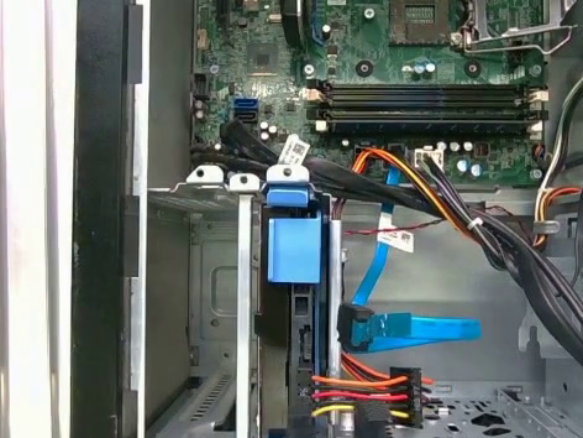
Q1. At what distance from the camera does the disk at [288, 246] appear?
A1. approximately 20.3 cm

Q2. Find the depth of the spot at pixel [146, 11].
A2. approximately 20.2 cm

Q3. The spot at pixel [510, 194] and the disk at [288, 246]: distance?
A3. approximately 21.6 cm

